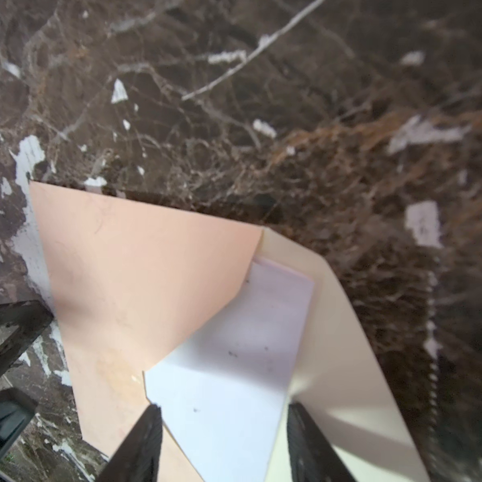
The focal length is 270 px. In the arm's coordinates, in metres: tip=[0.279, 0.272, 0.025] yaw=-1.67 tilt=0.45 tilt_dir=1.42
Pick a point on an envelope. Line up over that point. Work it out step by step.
Envelope: pixel (148, 268)
Going straight down, the gripper lands at: (231, 373)
Gap right in the image ≈ -0.037 m
Gap up in the image ≈ 0.031 m
Image right, in the arm's axes = (cos(yaw), sin(yaw)) = (cos(-1.67), sin(-1.67)) = (-0.099, -0.995)
Image up, in the arm's axes = (-sin(yaw), cos(yaw)) = (0.995, -0.099)
Move = gap right * image right + gap up * image up = -0.037 * (-0.099, -0.995) + 0.031 * (0.995, -0.099) = (0.035, 0.034) m
New position = tip + move = (0.279, 0.272) + (0.035, 0.034) = (0.314, 0.306) m
Length of the move = sqrt(0.035^2 + 0.034^2) = 0.049 m
Lined up before the move (within 0.02 m)? 0.049 >= 0.02, so no
